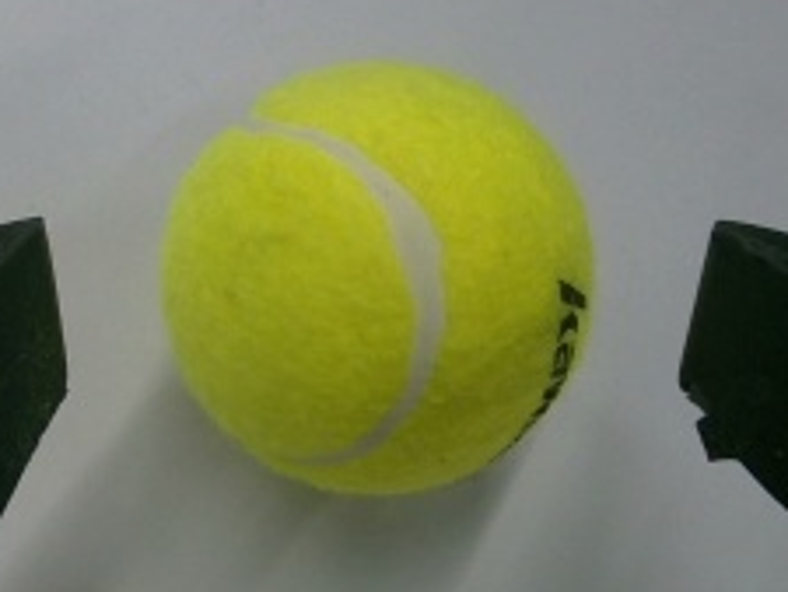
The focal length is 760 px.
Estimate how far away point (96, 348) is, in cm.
14.3
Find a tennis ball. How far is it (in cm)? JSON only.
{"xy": [379, 246], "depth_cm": 9.0}
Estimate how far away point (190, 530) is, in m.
0.132
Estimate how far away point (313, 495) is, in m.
0.139
